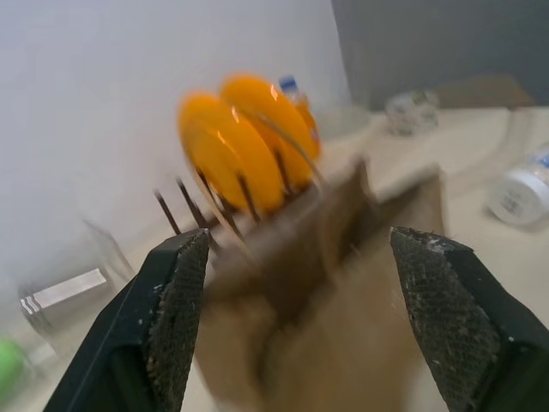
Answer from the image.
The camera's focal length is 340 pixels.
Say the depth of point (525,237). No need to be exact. About 0.30 m.
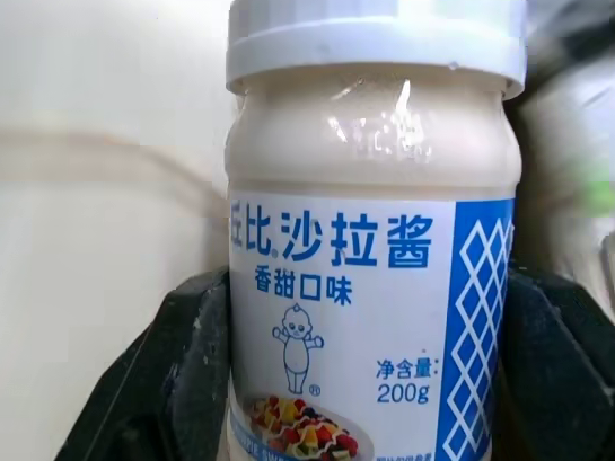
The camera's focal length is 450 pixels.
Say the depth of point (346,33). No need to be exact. About 0.06 m.
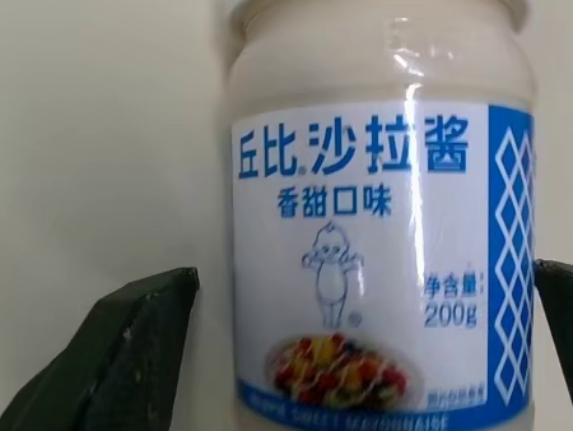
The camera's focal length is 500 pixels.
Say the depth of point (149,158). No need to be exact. About 0.10 m.
